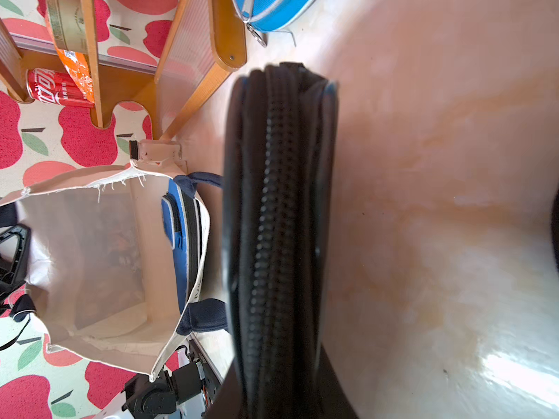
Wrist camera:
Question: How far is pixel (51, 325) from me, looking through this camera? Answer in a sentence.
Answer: Seen from the camera, pixel (51, 325) lies at a depth of 34.2 centimetres.

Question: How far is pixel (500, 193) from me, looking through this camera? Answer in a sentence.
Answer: Seen from the camera, pixel (500, 193) lies at a depth of 11.1 centimetres.

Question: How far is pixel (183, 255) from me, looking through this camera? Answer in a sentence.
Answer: Seen from the camera, pixel (183, 255) lies at a depth of 40.6 centimetres.

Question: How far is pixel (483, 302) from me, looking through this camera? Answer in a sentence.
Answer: Seen from the camera, pixel (483, 302) lies at a depth of 12.1 centimetres.

